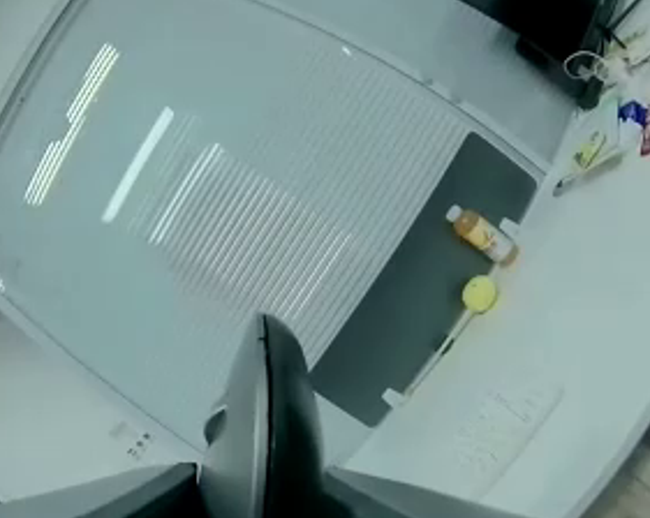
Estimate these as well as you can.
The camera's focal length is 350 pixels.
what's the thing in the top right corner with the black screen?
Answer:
It looks like a black monitor on a stand.
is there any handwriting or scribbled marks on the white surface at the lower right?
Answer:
Yes, there are faint scribbled marks on the white surface there.
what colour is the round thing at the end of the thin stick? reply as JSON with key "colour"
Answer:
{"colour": "yellow"}
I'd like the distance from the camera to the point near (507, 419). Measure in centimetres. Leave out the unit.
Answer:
50.5
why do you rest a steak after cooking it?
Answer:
Resting lets the juices settle back into the meat so fewer run out when you cut it.
